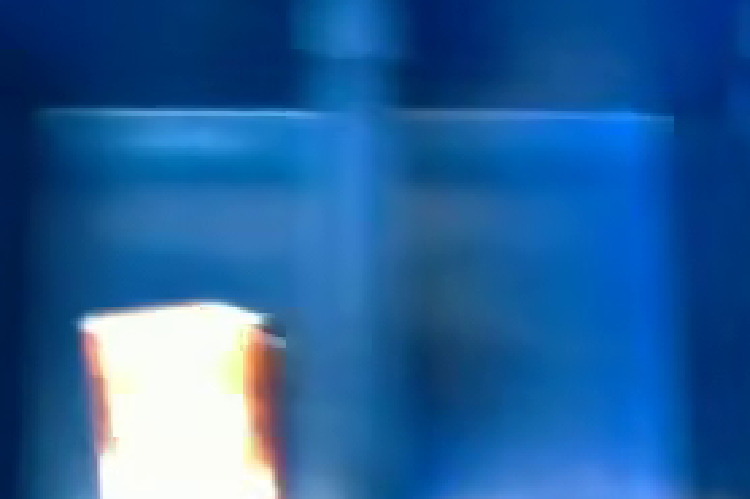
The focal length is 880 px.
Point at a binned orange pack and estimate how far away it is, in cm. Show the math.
Position in the image: (176, 446)
Edges: (97, 445), (280, 432)
Size in pixels = √((280 − 97)² + (445 − 432)²) = 183 px
Actual size ≈ 4.4 cm
Depth = focal length × actual size ÷ size in pixels = 880 × 4.4 ÷ 183 = 21.2 cm
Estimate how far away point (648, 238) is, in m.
0.265
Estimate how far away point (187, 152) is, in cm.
25.6
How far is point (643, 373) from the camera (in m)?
0.260
